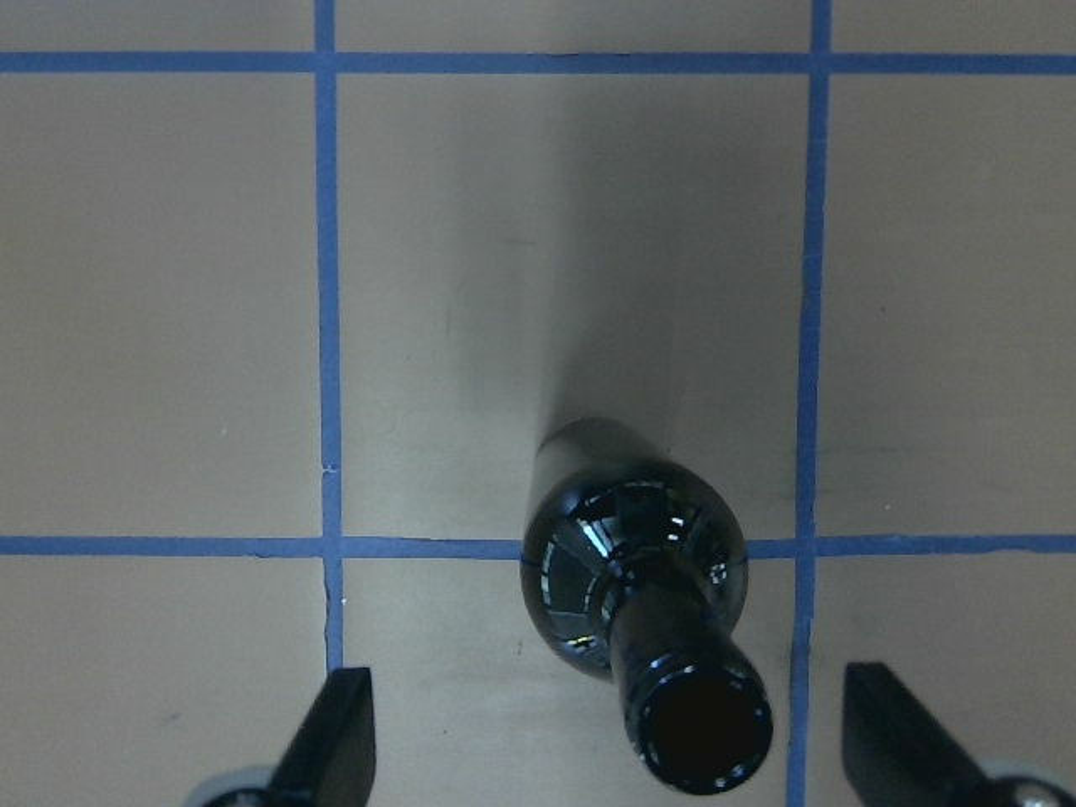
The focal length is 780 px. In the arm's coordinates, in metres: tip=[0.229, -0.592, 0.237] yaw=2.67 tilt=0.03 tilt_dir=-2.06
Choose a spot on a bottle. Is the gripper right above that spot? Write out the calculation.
Bottle: at (632, 564)
Spot straight below the gripper: (599, 667)
Offset right in the picture ≈ 0.014 m
Offset up in the picture ≈ 0.008 m
Picture right, in the arm's axes = (cos(yaw), sin(yaw)) = (cos(2.67), sin(2.67)) = (-0.891, 0.454)
Picture up, in the arm's axes = (-sin(yaw), cos(yaw)) = (-0.454, -0.891)
Move = offset right · picture right + offset up · picture up = 0.014 · (-0.891, 0.454) + 0.008 · (-0.454, -0.891) = (-0.016, -0.001) m
New position = tip + move = (0.229, -0.592) + (-0.016, -0.001) = (0.213, -0.593) m
Length of the move = √((-0.016)² + (-0.001)²) = 0.016 m
Lined up (within 0.02 m)? 0.016 < 0.02, so yes
